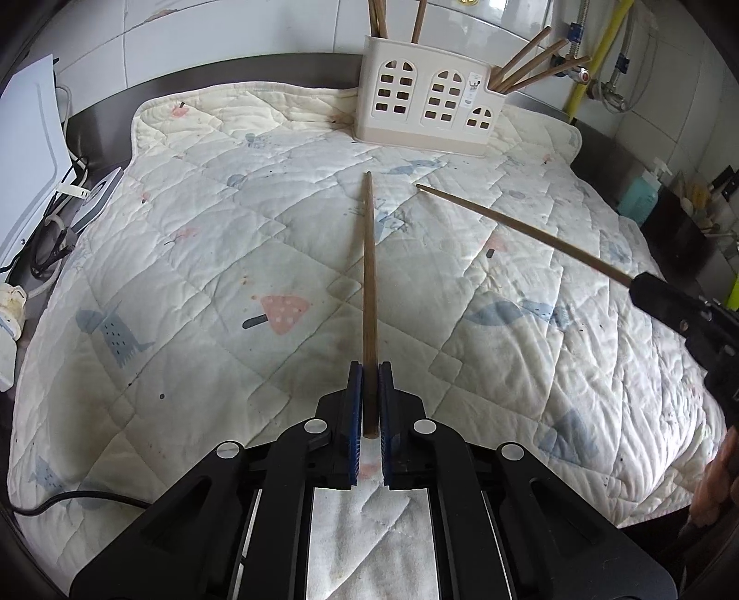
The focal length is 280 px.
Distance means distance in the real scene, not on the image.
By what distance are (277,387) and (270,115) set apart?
1.181 feet

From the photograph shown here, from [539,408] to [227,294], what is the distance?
0.640 ft

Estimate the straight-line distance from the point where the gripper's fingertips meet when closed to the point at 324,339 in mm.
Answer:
32

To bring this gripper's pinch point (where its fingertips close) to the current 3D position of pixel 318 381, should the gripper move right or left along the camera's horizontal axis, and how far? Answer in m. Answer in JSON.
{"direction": "left", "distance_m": 0.026}

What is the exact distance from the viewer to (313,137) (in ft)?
1.028

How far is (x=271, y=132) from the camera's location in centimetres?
31.6

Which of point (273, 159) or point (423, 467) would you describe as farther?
point (273, 159)

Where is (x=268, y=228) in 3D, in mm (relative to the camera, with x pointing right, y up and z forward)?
(-76, 51, 195)

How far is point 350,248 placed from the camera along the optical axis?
0.630 feet

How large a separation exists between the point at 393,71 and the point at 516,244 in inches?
9.17

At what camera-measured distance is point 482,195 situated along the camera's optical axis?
274 mm

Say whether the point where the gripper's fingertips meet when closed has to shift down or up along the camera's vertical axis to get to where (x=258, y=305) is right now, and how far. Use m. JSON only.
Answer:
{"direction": "up", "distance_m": 0.031}

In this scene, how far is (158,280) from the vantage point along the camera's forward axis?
0.152 metres

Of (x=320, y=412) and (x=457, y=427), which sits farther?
(x=457, y=427)

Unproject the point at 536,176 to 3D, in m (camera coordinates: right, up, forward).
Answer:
(0.254, 0.189, 0.358)

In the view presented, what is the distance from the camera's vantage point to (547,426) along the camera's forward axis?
0.128 metres

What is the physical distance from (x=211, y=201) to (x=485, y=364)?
24.4cm

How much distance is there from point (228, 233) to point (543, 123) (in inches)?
20.53

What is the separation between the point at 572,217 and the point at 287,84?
40.5 cm

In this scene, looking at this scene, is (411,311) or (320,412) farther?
(411,311)

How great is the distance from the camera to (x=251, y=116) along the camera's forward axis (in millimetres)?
302

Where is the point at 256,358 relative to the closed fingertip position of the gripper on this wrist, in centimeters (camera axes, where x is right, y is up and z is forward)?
(-5.8, 0.4, 0.3)

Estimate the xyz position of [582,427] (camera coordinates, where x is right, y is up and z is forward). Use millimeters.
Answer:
(130, -80, 127)

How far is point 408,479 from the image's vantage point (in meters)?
0.065

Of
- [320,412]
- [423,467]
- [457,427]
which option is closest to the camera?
[423,467]

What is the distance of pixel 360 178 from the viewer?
0.256m

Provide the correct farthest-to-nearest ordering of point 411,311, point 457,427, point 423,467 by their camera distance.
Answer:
point 411,311 → point 457,427 → point 423,467
